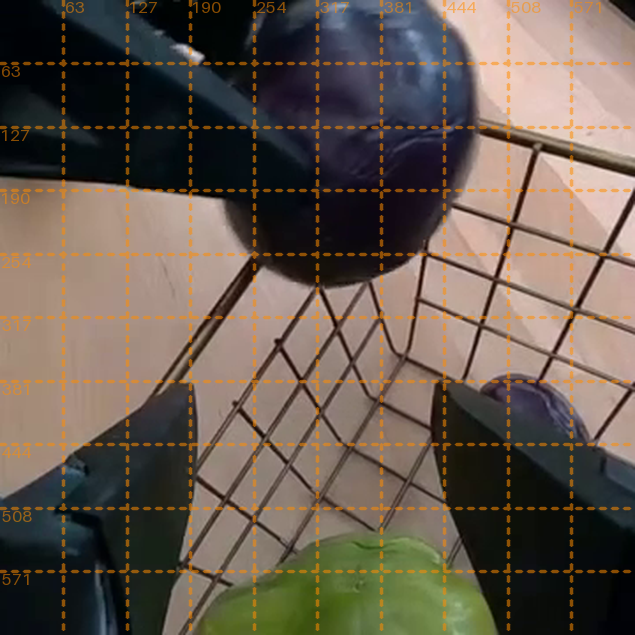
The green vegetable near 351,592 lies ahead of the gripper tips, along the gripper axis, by 1.6 inches.
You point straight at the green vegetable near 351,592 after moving 0.8 inches to the right and 3.5 inches down.
